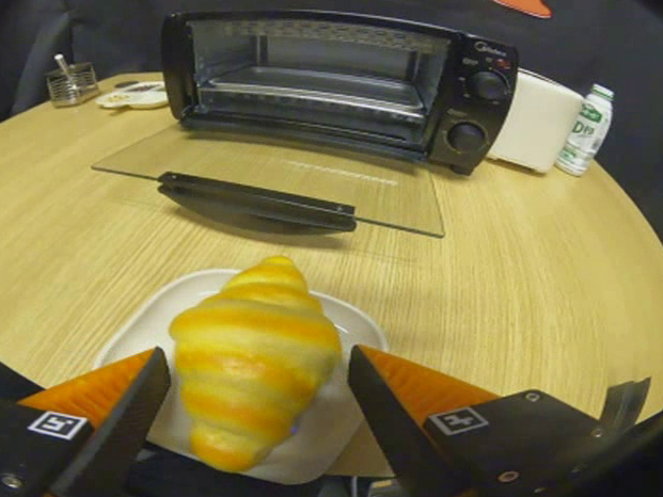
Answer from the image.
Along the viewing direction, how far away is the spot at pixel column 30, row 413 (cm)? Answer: The camera is 6.1 centimeters from the spot at pixel column 30, row 413.
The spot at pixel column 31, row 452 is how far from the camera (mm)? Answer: 47 millimeters or so.
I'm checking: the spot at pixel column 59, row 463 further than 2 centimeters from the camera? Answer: yes
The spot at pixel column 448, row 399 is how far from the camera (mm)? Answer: Roughly 103 millimeters from the viewpoint.
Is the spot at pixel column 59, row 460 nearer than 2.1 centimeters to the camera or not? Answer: no
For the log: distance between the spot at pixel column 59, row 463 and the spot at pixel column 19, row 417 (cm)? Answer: Close to 2.5 centimeters.
